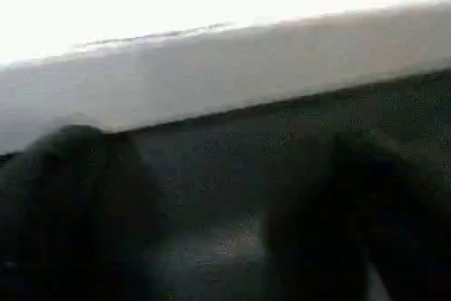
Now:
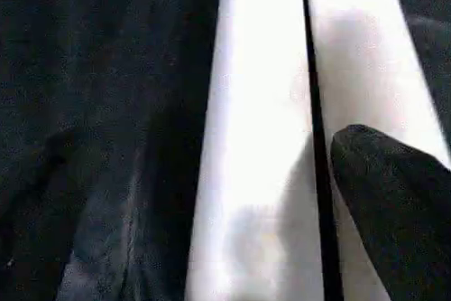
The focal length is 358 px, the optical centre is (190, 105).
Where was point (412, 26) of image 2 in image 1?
out of view
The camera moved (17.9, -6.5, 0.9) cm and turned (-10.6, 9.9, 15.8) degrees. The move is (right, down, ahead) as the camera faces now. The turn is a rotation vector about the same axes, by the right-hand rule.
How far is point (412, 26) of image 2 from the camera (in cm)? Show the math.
Match in image 1: out of view, so can't triangulate
Estimated depth ≈ 22.2 cm
